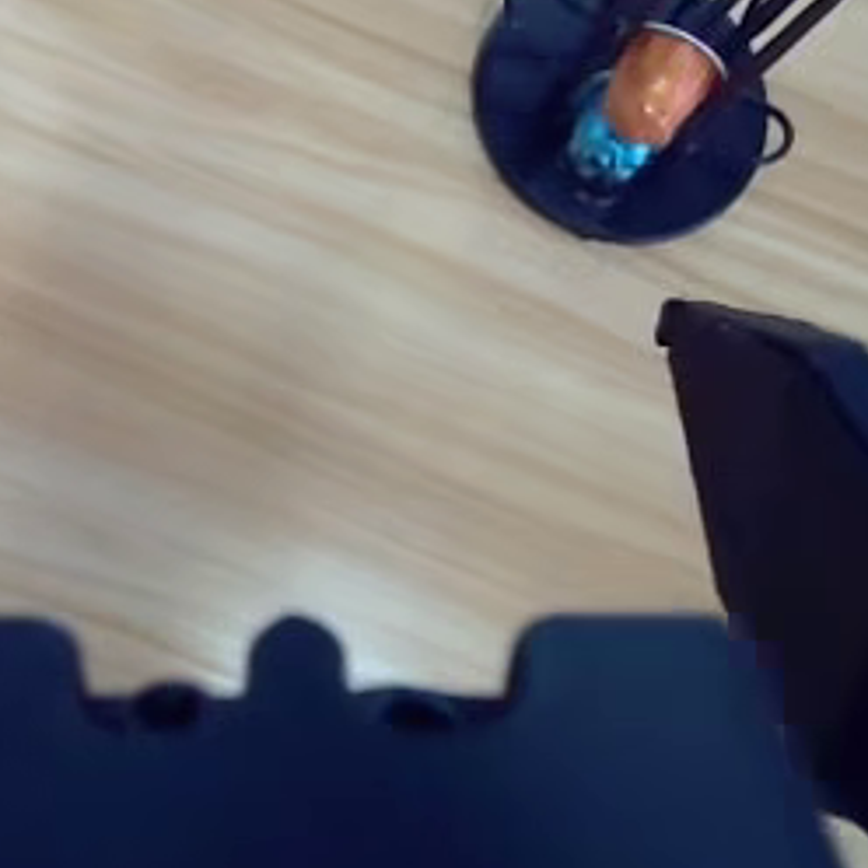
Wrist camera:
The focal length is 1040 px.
1. From the camera, how far is the orange capsule?
Approximately 30.8 cm.
2. Any idea how wide the orange capsule is?
2.6 cm
